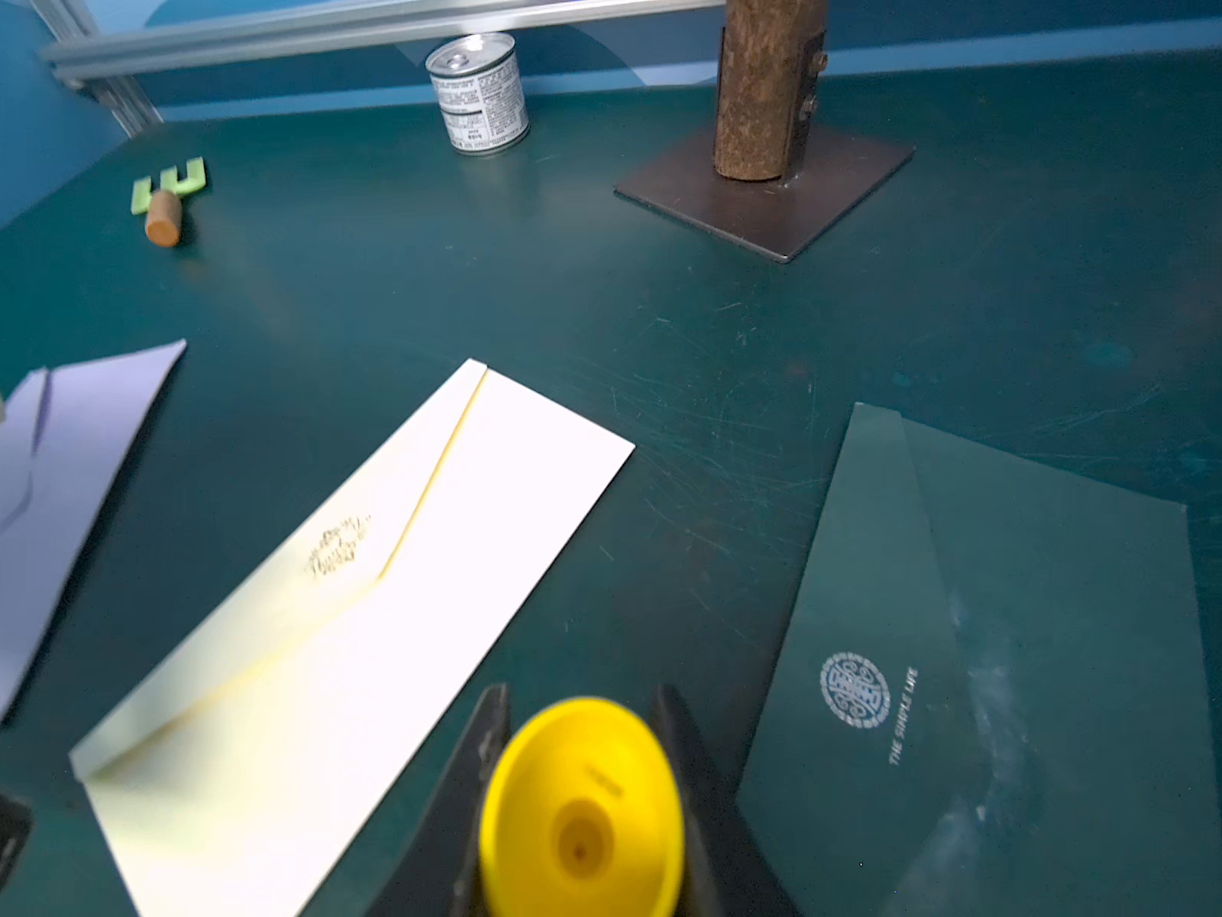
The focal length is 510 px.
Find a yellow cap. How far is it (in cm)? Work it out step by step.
Pixel: (591, 762)
Endpoints: (483, 807), (680, 807)
Size in pixels = 680 - 483 = 197 px
Physical size ≈ 2.6 cm
Depth = focal length * physical size / size in pixels = 510 * 2.6 / 197 = 6.7 cm
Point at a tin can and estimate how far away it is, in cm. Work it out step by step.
Pixel: (474, 65)
Endpoints: (440, 107), (519, 80)
Size in pixels = sqrt((519 - 440)^2 + (107 - 80)^2) = 83 px
Physical size ≈ 7.3 cm
Depth = focal length * physical size / size in pixels = 510 * 7.3 / 83 = 44.9 cm
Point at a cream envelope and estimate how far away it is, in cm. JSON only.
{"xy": [240, 766], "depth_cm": 18.8}
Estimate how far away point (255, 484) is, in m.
0.27
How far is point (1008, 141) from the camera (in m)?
0.35
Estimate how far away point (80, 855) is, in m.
0.18
